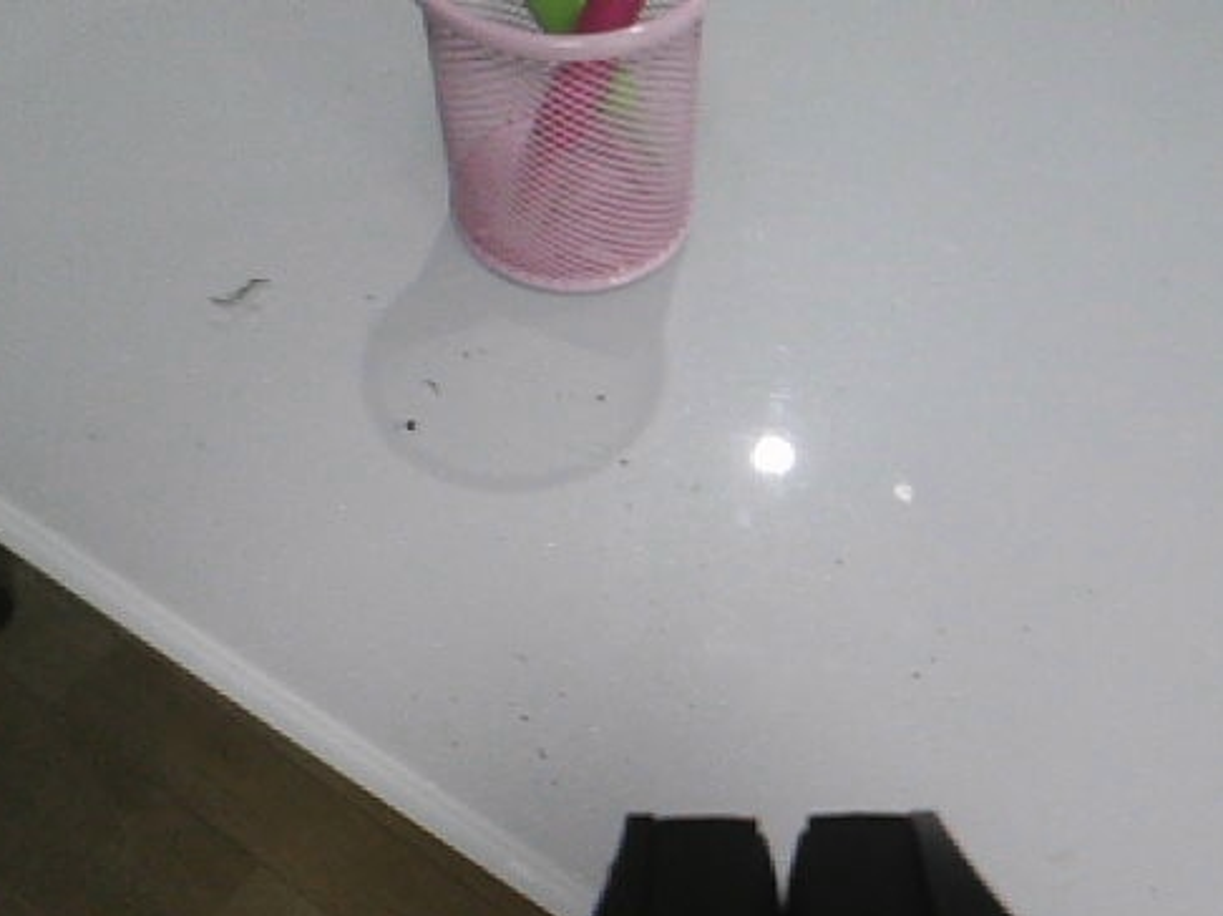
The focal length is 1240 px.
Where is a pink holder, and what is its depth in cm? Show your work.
Pixel: (564, 127)
Endpoints: (446, 145), (693, 145)
Span in the image = 693 - 446 = 247 px
Real span ≈ 7.4 cm
Depth = focal length · real span / span in the image = 1240 · 7.4 / 247 = 37.1 cm
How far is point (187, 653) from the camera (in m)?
0.338
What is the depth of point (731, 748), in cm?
33.8
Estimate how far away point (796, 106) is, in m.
0.459
